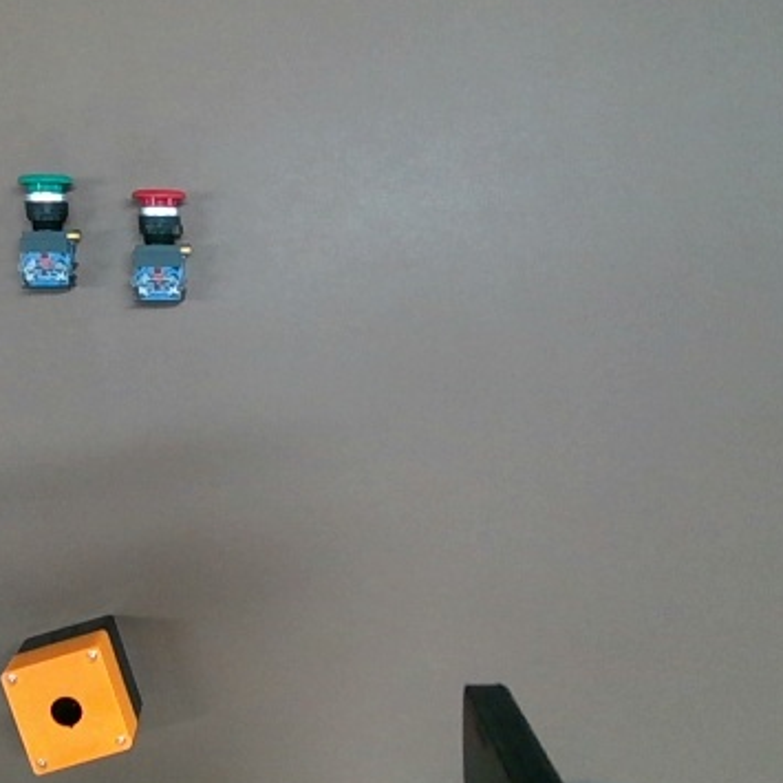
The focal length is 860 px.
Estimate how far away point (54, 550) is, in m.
0.644
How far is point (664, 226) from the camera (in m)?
0.625
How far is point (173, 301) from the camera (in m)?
0.608
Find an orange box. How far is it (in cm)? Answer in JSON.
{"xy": [71, 691], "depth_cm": 59.1}
